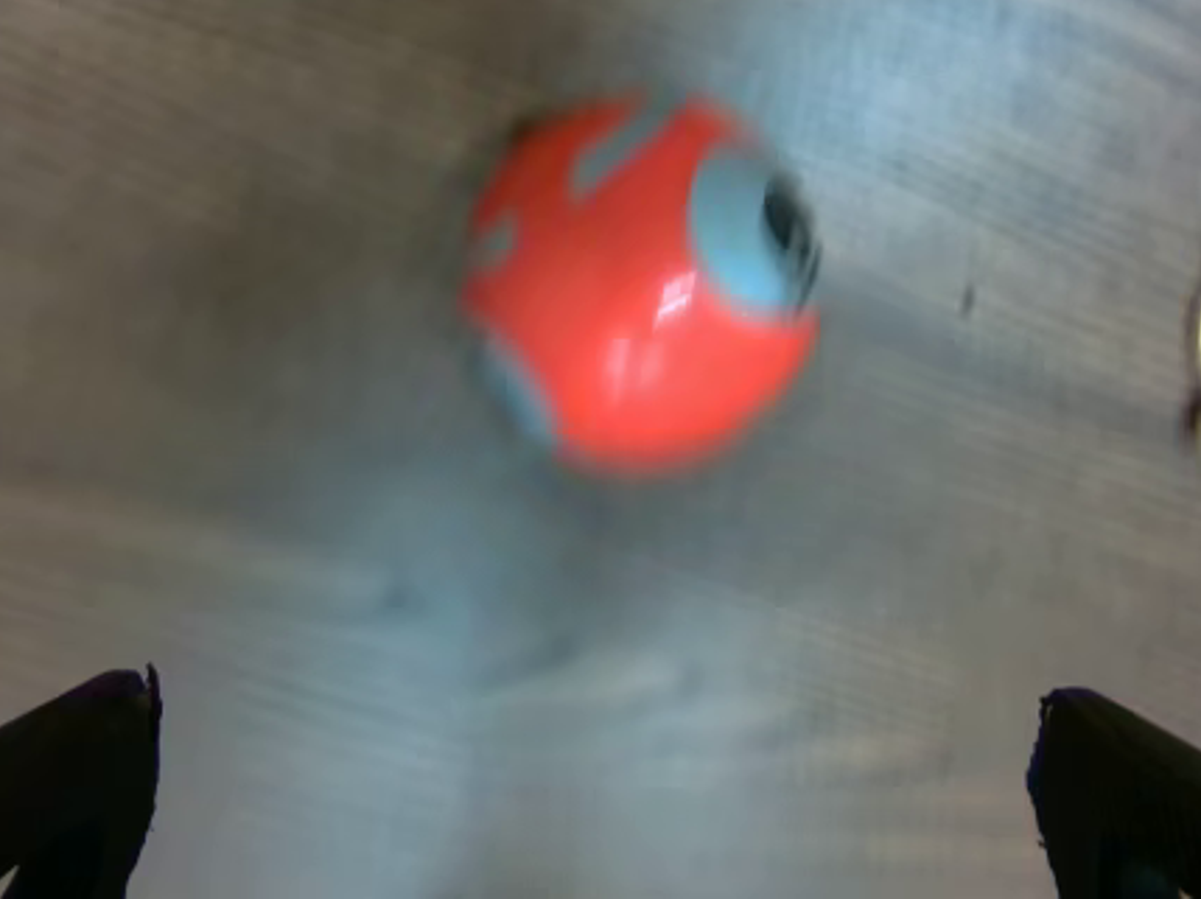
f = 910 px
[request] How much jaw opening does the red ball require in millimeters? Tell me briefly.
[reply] 50 millimetres, roughly.
